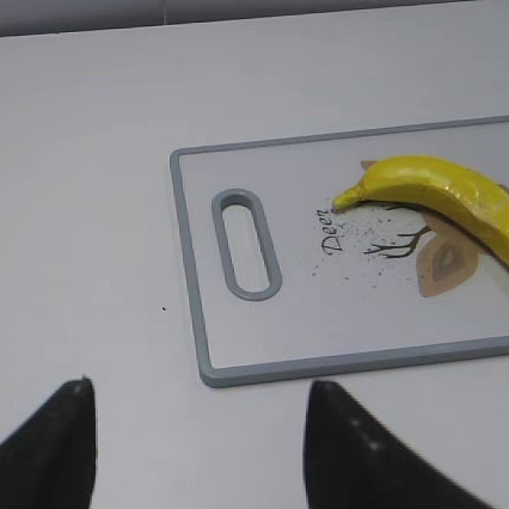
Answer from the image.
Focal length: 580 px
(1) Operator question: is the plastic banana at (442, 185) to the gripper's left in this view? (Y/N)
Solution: N
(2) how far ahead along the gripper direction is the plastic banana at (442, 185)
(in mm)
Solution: Still 327 mm.
